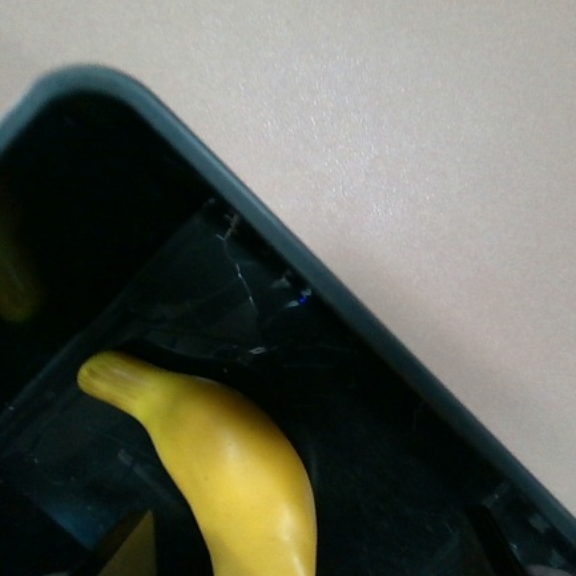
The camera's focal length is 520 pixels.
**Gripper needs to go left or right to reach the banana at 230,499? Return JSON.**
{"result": "left"}

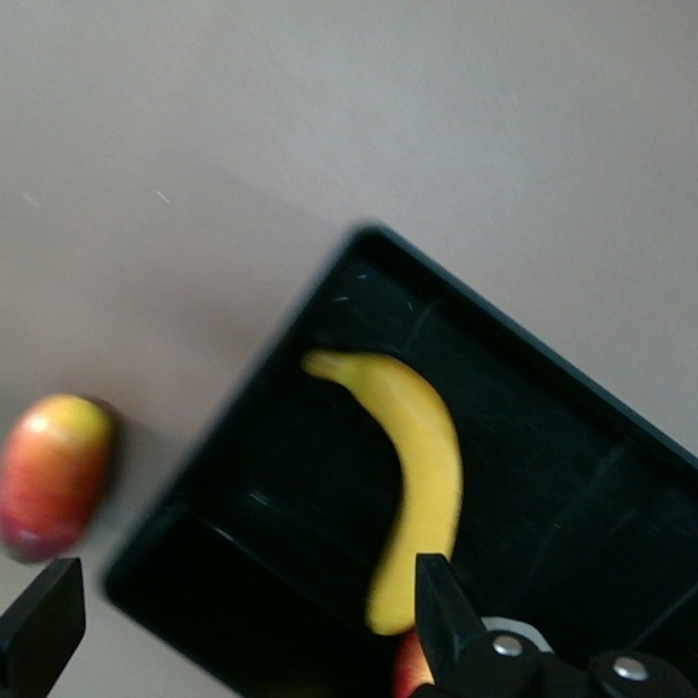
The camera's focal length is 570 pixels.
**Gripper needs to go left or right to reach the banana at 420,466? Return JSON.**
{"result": "right"}

